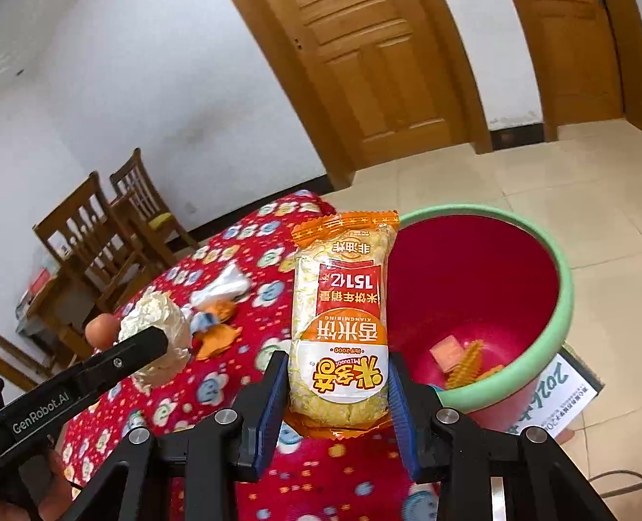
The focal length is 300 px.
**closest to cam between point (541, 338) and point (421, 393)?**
Point (421, 393)

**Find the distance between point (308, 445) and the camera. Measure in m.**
0.166 m

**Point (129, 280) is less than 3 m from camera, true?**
Yes

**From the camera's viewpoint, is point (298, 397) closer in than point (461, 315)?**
Yes

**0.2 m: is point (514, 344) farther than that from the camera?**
Yes

